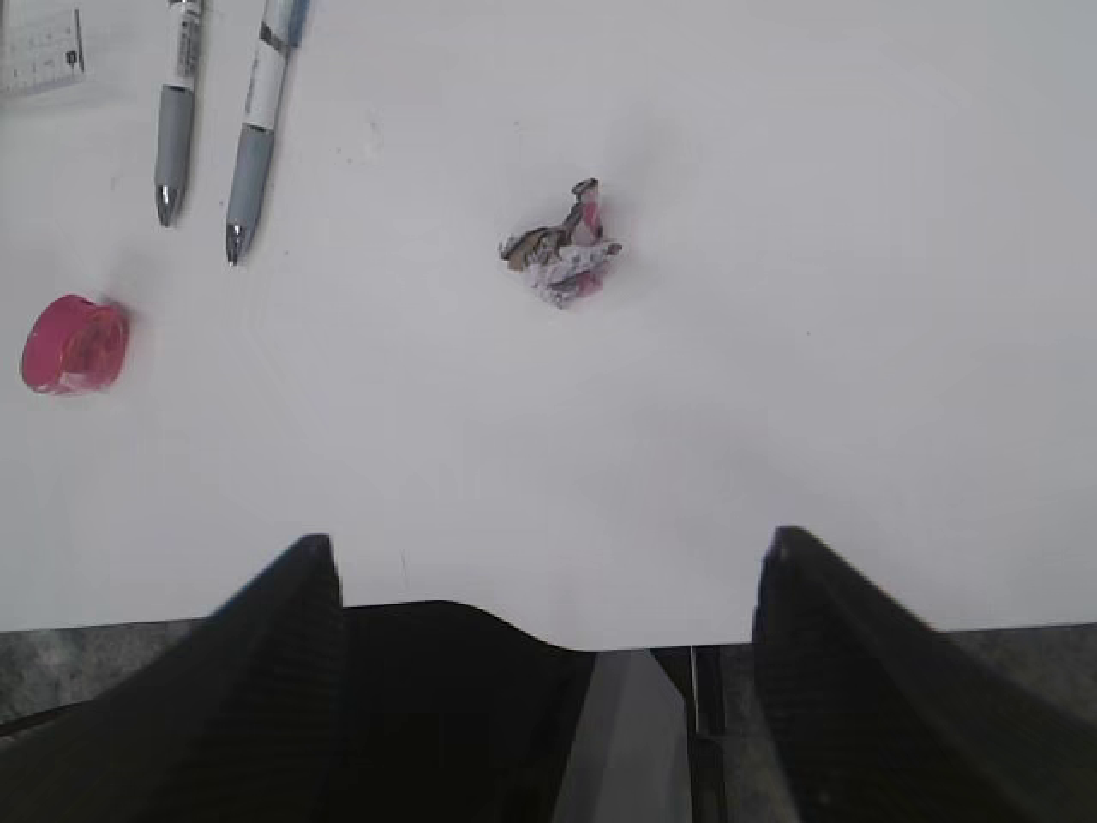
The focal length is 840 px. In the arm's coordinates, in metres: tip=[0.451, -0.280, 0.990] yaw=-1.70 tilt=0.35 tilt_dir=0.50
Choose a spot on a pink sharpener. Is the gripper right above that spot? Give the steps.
Pink sharpener: at (74, 340)
Where the gripper would land: (647, 367)
Error right in the picture: about -0.224 m
Error up in the picture: about 0.009 m
Picture right, in the arm's axes = (cos(yaw), sin(yaw)) = (cos(-1.70), sin(-1.70)) = (-0.129, -0.992)
Picture up, in the arm's axes = (-sin(yaw), cos(yaw)) = (0.992, -0.129)
Move = error right * picture right + error up * picture up = -0.224 * (-0.129, -0.992) + 0.009 * (0.992, -0.129) = (0.038, 0.221) m
New position = tip + move = (0.451, -0.280) + (0.038, 0.221) = (0.489, -0.059) m
Distance to move = sqrt(0.038^2 + 0.221^2) = 0.224 m
Lined up (within 0.02 m)? 0.224 >= 0.02, so no
